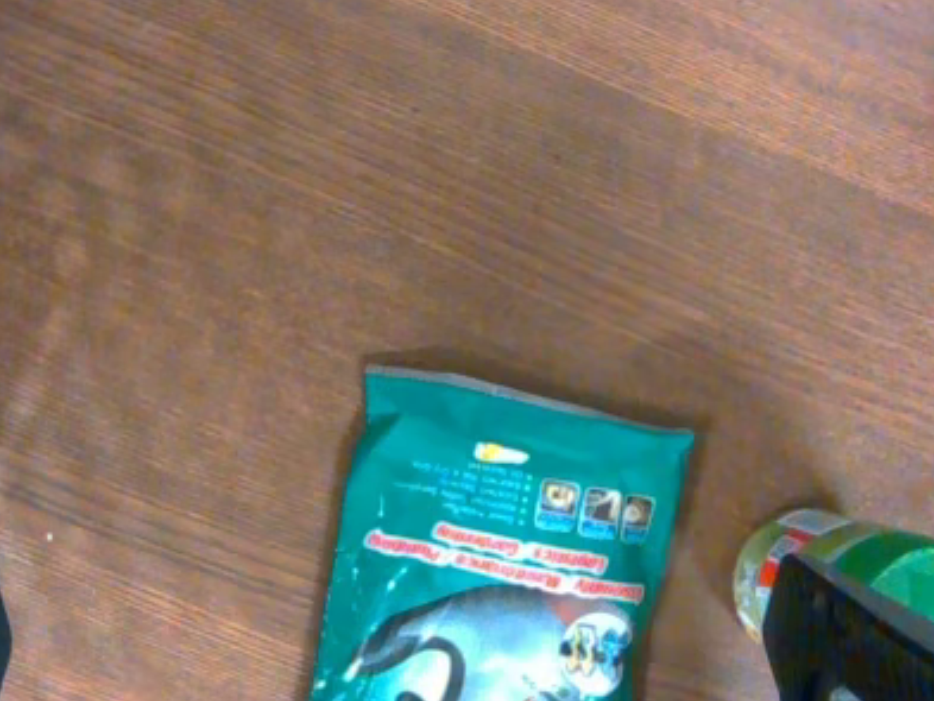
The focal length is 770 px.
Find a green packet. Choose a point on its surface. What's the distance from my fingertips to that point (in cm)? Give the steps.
Where the fingertips would meet: pixel (384, 604), depth ≈ 9.5 cm
Green packet: pixel (514, 488), depth ≈ 31.2 cm
Forward = object depth - fingertip depth = 31.2 - 9.5 = 21.7 cm
Right of the fingertips ≈ 5.0 cm
Down from the fingertips ≈ 3.0 cm
Total distance = sqrt(forward^2 + right^2 + down^2) = sqrt(21.7^2 + 5.0^2 + 3.0^2) = 22.5 cm
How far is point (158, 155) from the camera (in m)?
0.34
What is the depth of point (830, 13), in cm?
36.3
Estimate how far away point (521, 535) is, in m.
0.31
